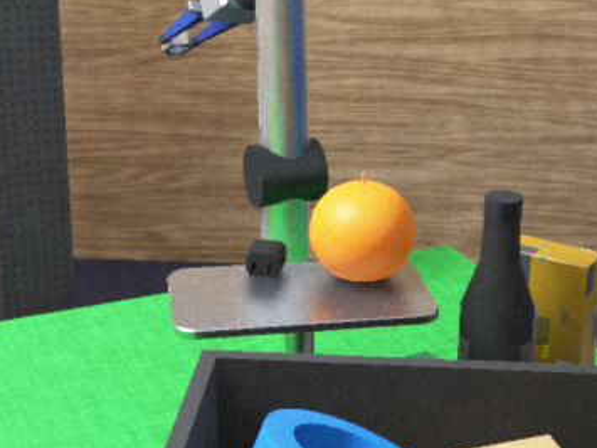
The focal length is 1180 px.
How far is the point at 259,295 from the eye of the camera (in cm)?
91.4

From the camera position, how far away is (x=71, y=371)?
1141 millimetres

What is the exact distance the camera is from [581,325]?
975 mm

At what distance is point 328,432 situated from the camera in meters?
0.720

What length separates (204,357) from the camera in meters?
0.796

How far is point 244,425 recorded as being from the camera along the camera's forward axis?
31.99 inches

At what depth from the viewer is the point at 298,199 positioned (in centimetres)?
123.2

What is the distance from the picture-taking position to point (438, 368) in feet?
2.570

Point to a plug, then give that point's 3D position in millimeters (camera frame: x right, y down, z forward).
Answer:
[266, 258], at (-25, 27, 940)
